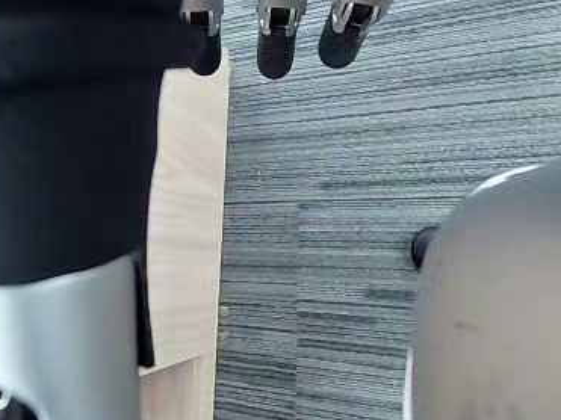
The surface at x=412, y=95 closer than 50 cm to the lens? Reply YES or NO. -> NO
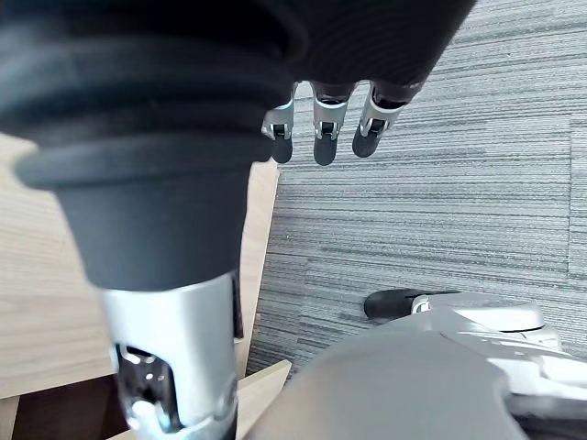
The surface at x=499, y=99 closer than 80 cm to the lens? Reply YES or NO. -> YES
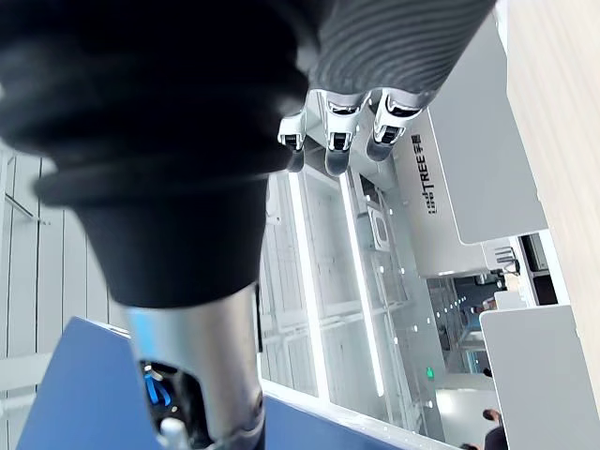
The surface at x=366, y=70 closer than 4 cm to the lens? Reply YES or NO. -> NO
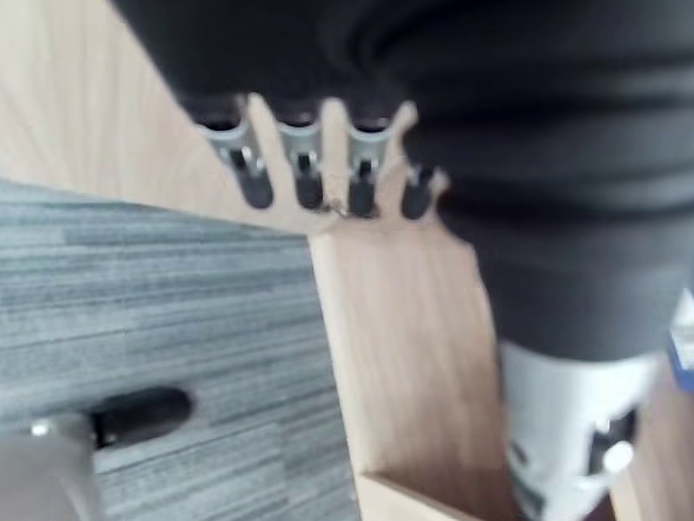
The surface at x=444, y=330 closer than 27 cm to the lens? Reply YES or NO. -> NO
